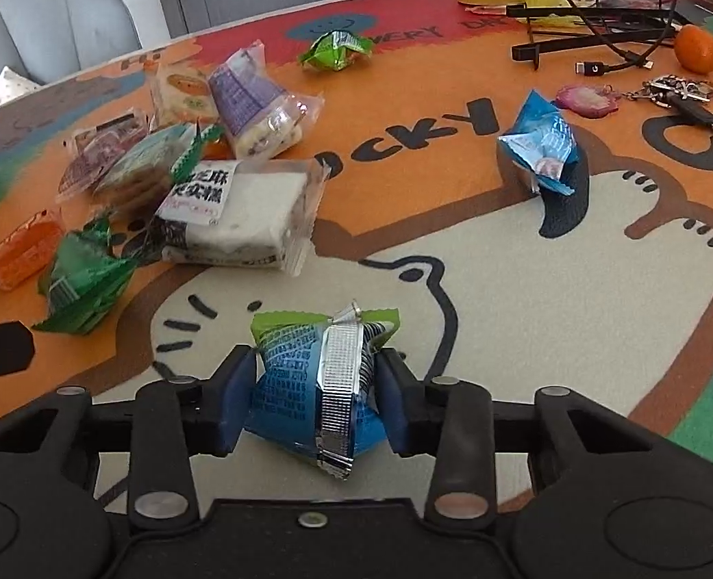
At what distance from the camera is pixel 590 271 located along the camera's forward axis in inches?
7.61

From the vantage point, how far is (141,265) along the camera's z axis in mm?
228

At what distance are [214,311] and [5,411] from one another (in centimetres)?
10.2

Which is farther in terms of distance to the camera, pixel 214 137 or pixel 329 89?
pixel 329 89

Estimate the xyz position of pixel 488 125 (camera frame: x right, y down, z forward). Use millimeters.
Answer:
(79, -94, 283)

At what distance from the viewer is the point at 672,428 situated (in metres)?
0.140

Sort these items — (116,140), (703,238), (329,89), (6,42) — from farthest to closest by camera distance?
(6,42) → (329,89) → (116,140) → (703,238)

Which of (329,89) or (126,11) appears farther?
(126,11)

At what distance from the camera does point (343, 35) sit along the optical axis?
0.353 m

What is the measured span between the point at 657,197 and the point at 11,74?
39.72 inches

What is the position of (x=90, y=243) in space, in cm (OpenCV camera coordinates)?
(-11.2, -1.7, 19.4)

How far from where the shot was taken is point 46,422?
0.078 m

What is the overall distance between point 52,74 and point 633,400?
3.494 ft

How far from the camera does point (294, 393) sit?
12.3cm

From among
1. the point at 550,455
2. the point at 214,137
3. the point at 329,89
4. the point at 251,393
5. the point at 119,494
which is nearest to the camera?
the point at 550,455

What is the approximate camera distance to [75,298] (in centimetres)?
18.1

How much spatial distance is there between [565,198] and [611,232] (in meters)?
0.030

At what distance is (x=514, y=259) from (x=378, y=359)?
101 mm

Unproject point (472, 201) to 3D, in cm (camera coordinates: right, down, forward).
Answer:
(5.5, -4.0, 23.3)

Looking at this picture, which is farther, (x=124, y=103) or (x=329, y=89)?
(x=124, y=103)

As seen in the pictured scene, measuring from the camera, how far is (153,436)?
73 millimetres

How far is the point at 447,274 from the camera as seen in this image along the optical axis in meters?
0.203

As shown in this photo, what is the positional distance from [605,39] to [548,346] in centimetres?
30.8
